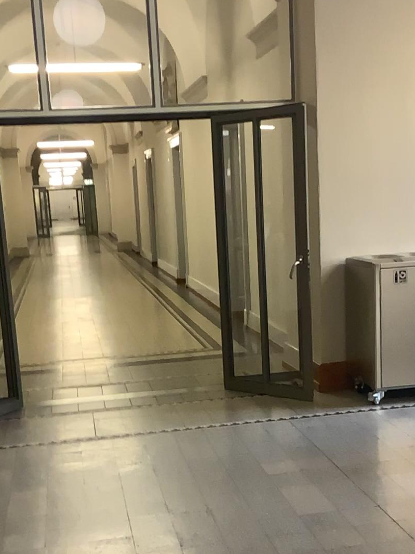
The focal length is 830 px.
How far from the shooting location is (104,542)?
3.65 metres

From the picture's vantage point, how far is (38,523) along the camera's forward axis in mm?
3898

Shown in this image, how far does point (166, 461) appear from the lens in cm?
470

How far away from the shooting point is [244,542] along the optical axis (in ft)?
11.8

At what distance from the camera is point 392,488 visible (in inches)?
162

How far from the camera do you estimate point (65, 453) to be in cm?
490

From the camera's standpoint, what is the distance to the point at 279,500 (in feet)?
13.3
